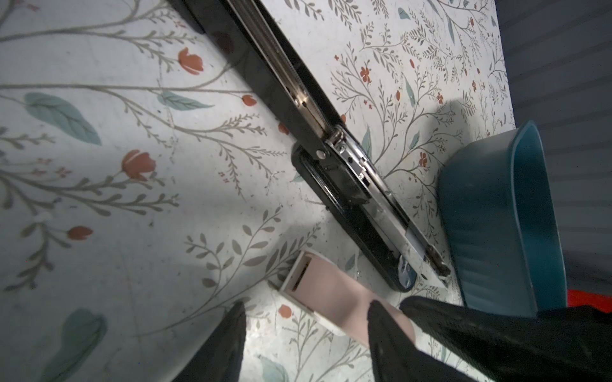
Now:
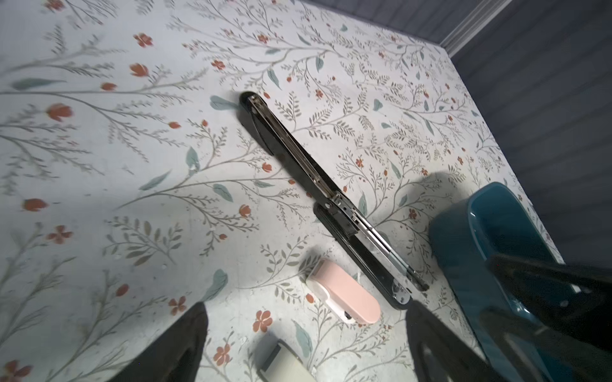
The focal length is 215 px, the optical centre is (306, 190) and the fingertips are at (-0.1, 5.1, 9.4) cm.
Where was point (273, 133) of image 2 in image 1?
out of view
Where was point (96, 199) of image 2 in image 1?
out of view
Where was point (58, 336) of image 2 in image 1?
out of view
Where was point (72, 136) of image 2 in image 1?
out of view
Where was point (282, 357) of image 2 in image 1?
out of view
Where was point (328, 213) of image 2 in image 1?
[318, 166]
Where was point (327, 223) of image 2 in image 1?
[316, 182]
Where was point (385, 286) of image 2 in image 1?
[389, 270]
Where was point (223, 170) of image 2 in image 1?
[56, 56]
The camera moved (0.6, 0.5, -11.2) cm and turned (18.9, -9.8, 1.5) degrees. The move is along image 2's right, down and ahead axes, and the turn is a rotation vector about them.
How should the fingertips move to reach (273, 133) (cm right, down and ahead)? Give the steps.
Same point in image 1: out of view, so can't triangulate
Estimated depth ~ 22.5 cm
Right of the camera ~ -3.5 cm
Down from the camera ~ -5.6 cm
Offset = (right, down, depth) - fingertips = (-3.5, -5.6, 22.5) - (-0.1, 5.1, 9.4) = (-3.4, -10.7, 13.1) cm
Is that point where the fingertips would close? no
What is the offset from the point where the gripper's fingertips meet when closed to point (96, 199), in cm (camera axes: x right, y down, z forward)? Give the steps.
Same point in image 1: out of view, so can't triangulate
Estimated depth ~ 16.6 cm
Right of the camera = (x - centre x) * depth / focal length = (96 - 306) * 16.6 / 215 = -16.2 cm
Down from the camera = (y - centre y) * depth / focal length = (199 - 190) * 16.6 / 215 = 0.7 cm
Offset = (right, down, depth) - fingertips = (-16.2, 0.7, 16.6) - (-0.1, 5.1, 9.4) = (-16.1, -4.4, 7.2) cm
Is that point where the fingertips would close? no
